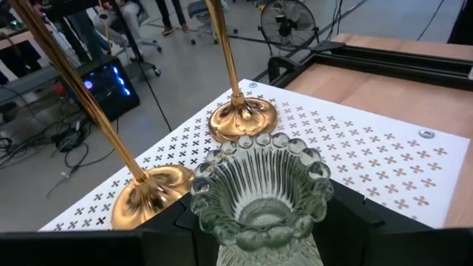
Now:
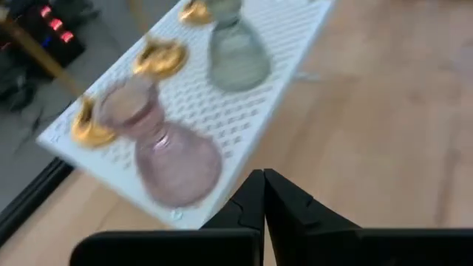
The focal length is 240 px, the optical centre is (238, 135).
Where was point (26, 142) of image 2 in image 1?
[61, 184]
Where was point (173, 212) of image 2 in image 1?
out of view
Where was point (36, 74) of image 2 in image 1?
[91, 121]
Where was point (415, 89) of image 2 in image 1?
out of view
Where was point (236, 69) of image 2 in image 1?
out of view
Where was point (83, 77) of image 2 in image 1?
[129, 130]
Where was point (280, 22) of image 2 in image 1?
[365, 169]
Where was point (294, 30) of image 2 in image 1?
[396, 194]
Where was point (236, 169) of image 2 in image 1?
out of view
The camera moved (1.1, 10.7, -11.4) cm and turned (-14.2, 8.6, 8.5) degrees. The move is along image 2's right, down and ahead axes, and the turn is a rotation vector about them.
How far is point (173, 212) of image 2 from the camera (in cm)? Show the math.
Same point in image 1: out of view, so can't triangulate
Depth ≈ 18.6 cm
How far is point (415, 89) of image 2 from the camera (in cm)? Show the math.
Same point in image 1: out of view, so can't triangulate
Depth ≈ 36.9 cm
